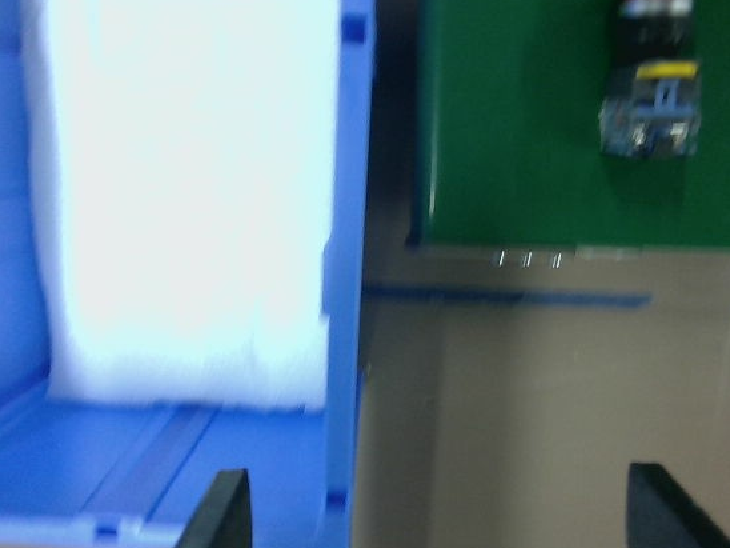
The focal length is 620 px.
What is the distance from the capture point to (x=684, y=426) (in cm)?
42.0

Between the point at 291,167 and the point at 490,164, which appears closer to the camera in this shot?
the point at 490,164

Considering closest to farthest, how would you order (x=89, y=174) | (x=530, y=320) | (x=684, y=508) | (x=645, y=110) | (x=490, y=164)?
(x=684, y=508) → (x=645, y=110) → (x=490, y=164) → (x=89, y=174) → (x=530, y=320)

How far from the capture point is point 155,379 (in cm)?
37.7

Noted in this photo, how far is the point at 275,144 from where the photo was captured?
1.117ft

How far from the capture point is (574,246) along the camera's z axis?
30.7 centimetres

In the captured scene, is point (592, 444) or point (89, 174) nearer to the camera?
point (89, 174)

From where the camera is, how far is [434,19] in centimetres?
28.7

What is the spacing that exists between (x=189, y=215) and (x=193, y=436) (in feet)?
0.401

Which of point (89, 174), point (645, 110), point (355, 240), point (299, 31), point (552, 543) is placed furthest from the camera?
point (552, 543)

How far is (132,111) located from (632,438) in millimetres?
379

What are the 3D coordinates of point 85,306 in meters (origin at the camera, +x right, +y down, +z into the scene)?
(-0.164, 0.019, 0.369)

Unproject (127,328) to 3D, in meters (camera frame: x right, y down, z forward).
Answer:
(-0.140, 0.032, 0.371)

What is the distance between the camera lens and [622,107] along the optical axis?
0.279 m

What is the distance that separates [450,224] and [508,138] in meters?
0.050

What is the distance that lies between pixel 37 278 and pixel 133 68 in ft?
0.420

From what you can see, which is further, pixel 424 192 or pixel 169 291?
pixel 169 291

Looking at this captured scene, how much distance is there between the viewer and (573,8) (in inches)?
11.08

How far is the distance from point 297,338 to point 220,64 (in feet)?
0.518

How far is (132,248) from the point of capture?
359 mm

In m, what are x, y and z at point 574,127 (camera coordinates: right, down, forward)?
(0.101, -0.071, 0.293)

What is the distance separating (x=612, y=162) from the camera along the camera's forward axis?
29.6cm

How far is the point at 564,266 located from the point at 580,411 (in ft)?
0.339
